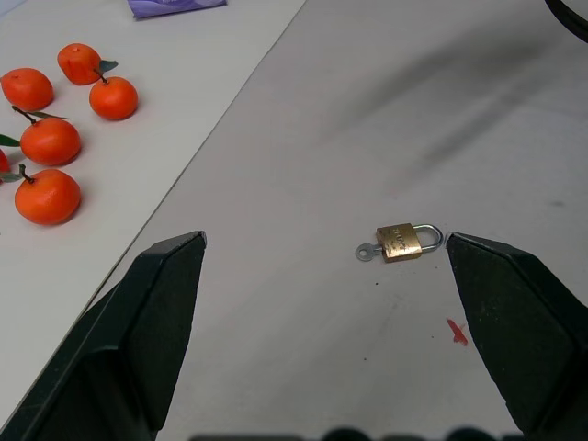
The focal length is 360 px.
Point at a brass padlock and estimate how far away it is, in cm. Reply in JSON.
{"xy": [399, 243], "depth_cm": 22.7}
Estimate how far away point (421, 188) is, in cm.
26.0
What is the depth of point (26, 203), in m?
0.241
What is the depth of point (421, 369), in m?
0.186
